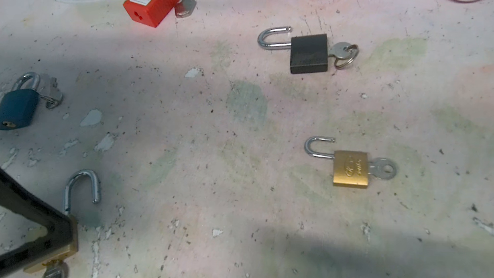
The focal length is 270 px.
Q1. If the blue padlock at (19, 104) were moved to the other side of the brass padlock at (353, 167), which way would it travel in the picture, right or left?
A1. right

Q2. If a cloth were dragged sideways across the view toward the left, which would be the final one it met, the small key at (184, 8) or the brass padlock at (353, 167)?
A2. the small key

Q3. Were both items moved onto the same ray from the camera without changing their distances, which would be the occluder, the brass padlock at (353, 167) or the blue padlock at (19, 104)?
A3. the brass padlock

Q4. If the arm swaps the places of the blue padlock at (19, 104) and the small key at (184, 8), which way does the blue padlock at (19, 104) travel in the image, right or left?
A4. right

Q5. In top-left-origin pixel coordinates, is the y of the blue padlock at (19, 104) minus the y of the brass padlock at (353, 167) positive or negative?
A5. negative

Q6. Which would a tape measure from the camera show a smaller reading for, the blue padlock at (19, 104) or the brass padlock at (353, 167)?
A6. the brass padlock

